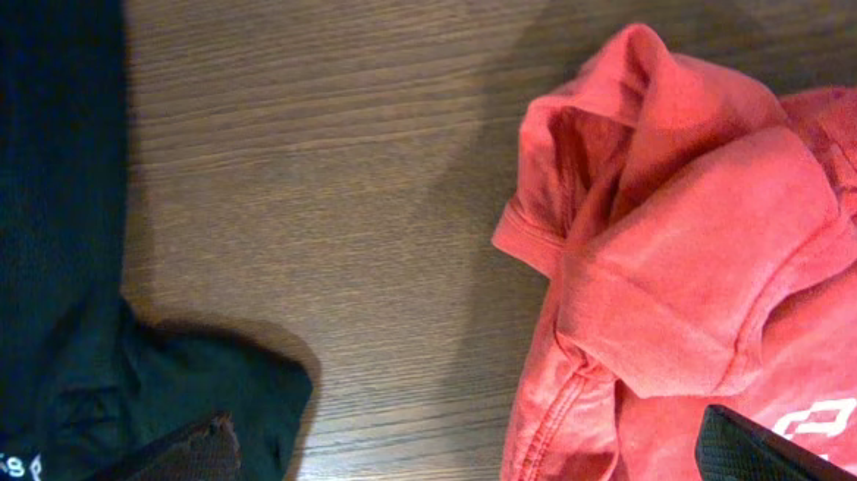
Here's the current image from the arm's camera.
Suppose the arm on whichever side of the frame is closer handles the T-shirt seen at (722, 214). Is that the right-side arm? yes
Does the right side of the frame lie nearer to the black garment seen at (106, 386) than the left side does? no
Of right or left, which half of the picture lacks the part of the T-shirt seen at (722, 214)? left
